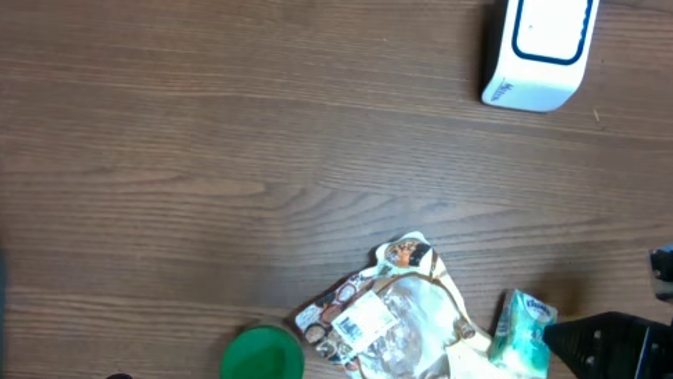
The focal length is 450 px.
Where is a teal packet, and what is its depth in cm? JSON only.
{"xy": [520, 349], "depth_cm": 42.4}
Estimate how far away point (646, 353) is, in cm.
32.0
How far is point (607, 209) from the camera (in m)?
0.497
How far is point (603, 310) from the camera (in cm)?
48.6
